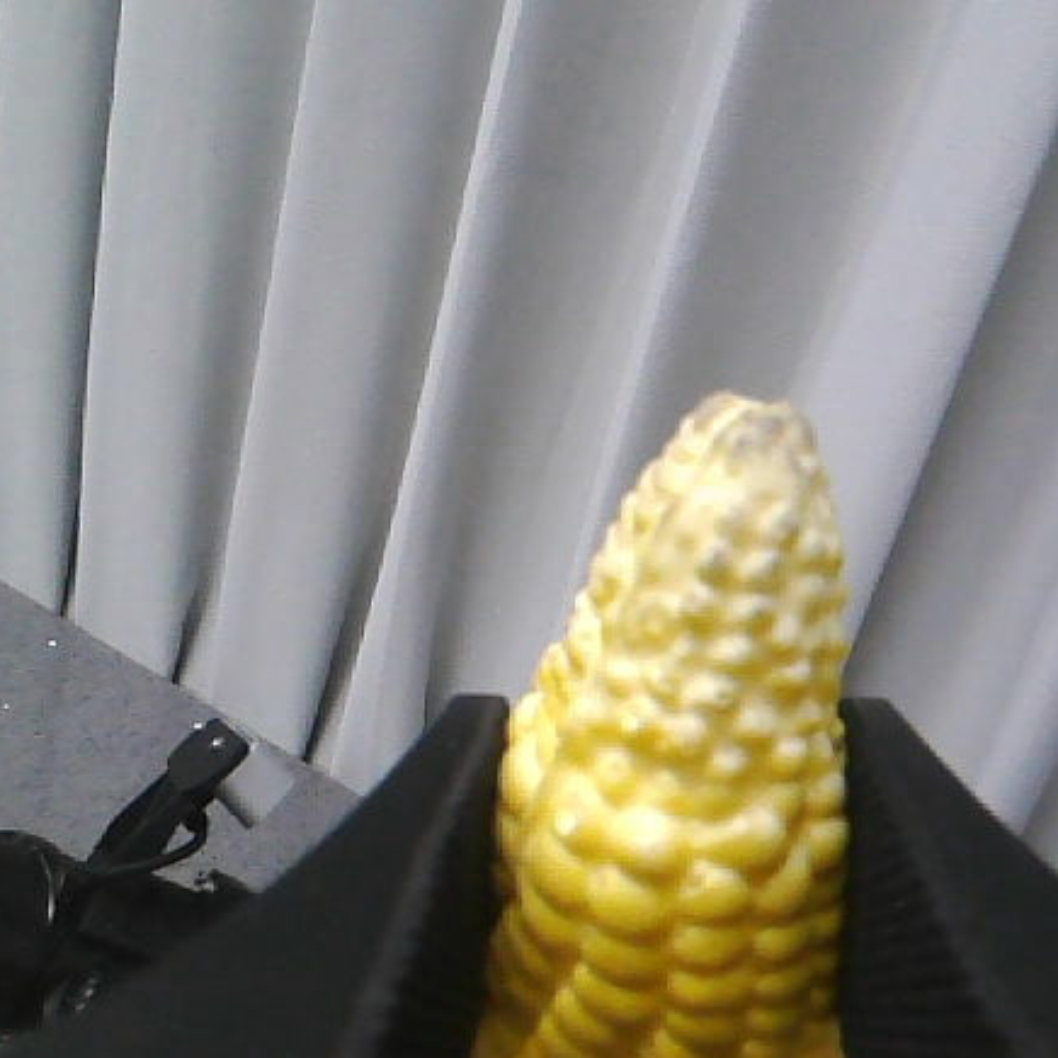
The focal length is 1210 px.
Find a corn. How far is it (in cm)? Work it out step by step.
Location: (670, 828)
Edge pixels: (508, 747), (841, 755)
Size in the image = √((841 − 508)² + (755 − 747)²) = 333 px
Actual size ≈ 2.9 cm
Depth = focal length × actual size ÷ size in the image = 1210 × 2.9 ÷ 333 = 10.5 cm
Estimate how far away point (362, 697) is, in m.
0.811
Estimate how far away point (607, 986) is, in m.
0.097
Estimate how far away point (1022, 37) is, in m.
0.518
